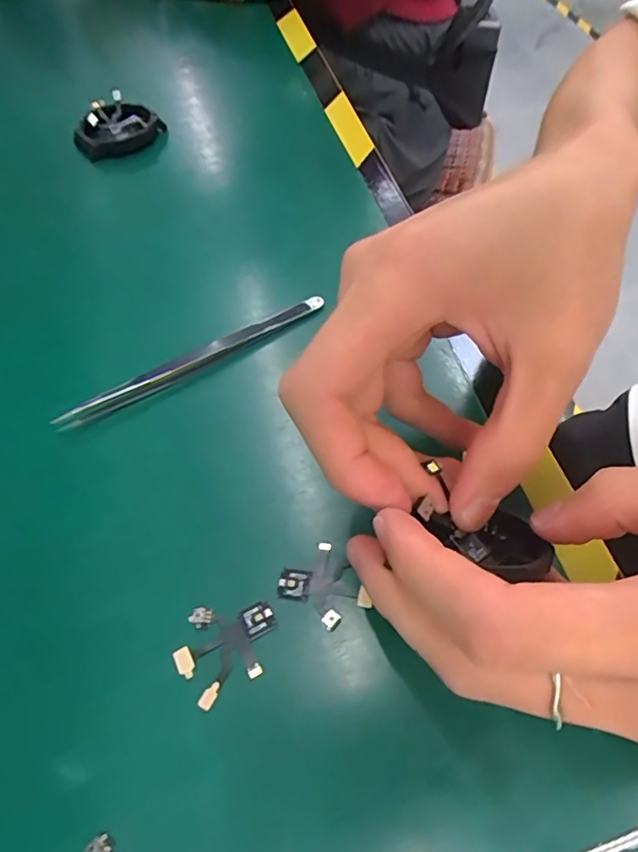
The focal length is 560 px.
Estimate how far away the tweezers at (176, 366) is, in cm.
26.2
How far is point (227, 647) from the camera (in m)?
0.193
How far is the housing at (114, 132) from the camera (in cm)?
37.1
